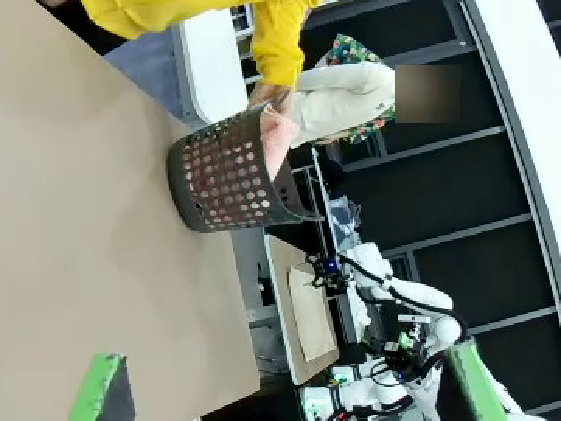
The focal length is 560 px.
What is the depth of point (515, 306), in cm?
414.4
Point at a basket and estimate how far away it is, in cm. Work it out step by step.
Pixel: (223, 190)
Opposite edges: (207, 128), (250, 226)
Apparent size = sqrt((250 - 207)**2 + (226 - 128)**2) = 107 px
Real size ~ 19.9 cm
Distance from the camera = focal length * real size / apparent size = 560 * 19.9 / 107 = 104.1 cm
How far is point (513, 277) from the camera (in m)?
4.186
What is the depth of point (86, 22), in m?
0.842
